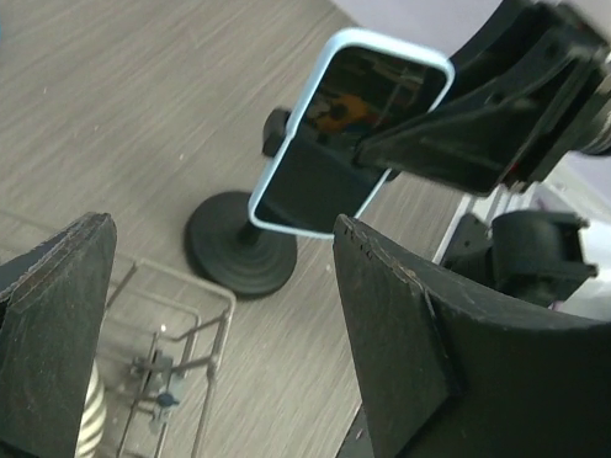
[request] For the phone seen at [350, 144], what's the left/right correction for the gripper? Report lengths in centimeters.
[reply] right 7.4
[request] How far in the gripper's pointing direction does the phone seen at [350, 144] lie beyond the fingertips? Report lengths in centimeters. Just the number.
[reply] 11.2
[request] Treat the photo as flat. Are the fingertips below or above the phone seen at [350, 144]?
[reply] below
